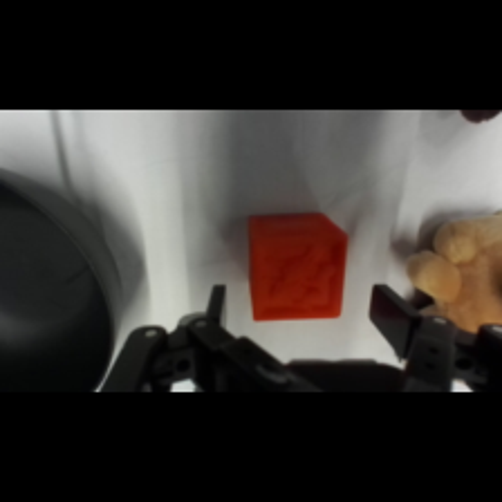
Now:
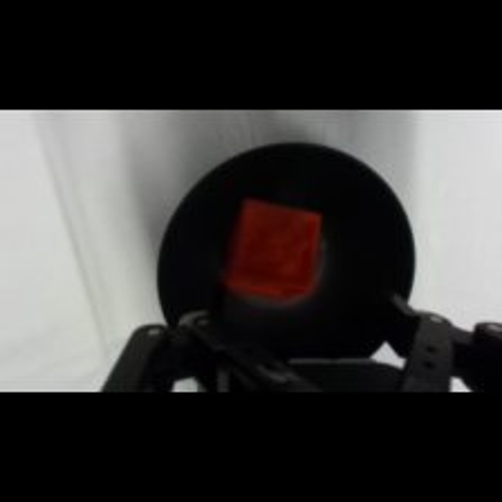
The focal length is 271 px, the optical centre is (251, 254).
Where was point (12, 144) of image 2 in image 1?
out of view
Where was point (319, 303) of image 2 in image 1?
[86, 328]
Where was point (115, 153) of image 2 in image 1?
out of view
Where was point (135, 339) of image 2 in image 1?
on the gripper
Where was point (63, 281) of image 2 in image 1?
out of view
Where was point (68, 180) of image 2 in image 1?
out of view
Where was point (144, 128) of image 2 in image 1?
out of view
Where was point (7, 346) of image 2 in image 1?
out of view
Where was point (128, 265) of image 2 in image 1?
out of view
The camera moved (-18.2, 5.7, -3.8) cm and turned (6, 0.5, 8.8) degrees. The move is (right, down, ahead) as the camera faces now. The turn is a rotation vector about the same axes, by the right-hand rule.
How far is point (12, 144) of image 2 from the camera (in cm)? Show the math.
Match in image 1: out of view, so can't triangulate
Depth ≈ 20.2 cm
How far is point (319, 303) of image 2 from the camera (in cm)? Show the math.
Match in image 1: (86, 328)
Lens distortion: small
Without the rotation = (86, 328) rotated by (-6, -0.5, -8.8) degrees = (92, 386)
Shift in x = 92 - 319 = -227 px
Pixels from centre = 92 - 251 = -159 px
Depth = (focal length * move right - pixels from centre * move ahead) / shift = (271 * (-18.2) - (-159) * (-3.8)) / (-227) = (-4932.2 - 604.2) / (-227) = -5536.4 / (-227) = 24.4 cm
